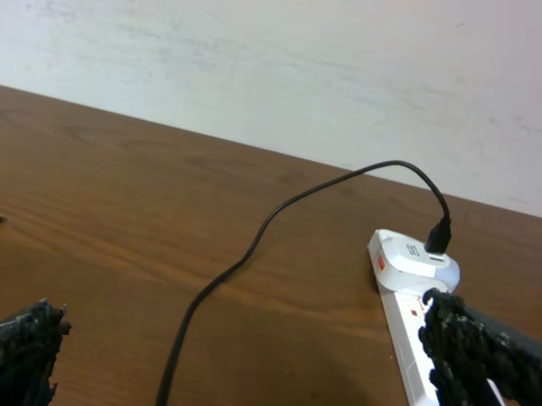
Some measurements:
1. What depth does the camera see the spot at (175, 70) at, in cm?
The depth is 56.4 cm.
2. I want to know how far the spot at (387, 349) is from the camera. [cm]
Depth: 30.9 cm.
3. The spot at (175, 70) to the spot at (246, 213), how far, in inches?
About 11.2 in, straight-line.
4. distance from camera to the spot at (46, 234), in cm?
The camera is 32.7 cm from the spot at (46, 234).
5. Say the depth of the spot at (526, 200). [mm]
About 635 mm from the camera.
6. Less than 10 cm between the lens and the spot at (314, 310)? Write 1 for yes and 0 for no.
0
